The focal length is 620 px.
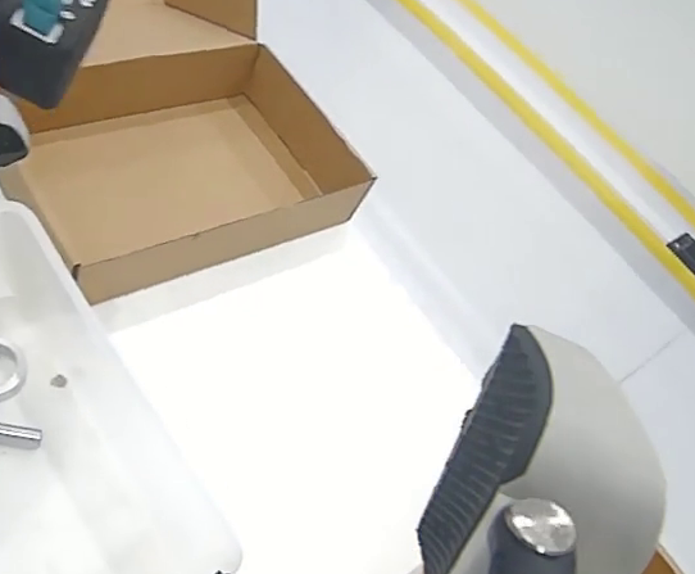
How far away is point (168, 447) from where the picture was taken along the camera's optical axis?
0.44 metres

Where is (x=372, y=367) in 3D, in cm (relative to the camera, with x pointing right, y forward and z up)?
(1.8, 57.8, -8.5)

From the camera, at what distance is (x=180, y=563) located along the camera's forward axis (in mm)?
406

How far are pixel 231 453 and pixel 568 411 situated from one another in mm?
413

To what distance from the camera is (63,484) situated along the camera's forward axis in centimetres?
39.8

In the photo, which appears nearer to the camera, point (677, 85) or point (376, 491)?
point (376, 491)

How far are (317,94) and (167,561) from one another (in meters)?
1.67

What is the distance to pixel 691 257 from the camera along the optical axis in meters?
2.08

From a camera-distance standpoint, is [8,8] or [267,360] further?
[267,360]

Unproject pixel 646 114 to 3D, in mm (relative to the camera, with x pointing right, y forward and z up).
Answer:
(883, 2063, 493)

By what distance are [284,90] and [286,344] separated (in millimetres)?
304

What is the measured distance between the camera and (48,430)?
0.41m

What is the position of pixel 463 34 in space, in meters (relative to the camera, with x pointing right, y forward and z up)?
(0.382, 2.239, 0.830)

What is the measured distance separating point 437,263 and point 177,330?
1.23 m

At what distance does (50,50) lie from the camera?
0.702 ft

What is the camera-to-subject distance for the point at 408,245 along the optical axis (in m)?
1.67

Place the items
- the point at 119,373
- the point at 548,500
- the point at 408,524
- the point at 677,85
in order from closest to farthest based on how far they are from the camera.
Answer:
the point at 548,500 < the point at 119,373 < the point at 408,524 < the point at 677,85

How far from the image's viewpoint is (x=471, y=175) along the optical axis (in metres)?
1.97

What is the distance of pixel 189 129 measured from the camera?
661 mm

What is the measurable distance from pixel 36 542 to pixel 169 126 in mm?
442

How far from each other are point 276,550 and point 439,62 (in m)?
2.10

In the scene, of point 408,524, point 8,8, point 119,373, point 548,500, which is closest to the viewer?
point 548,500

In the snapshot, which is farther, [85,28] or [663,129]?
[663,129]
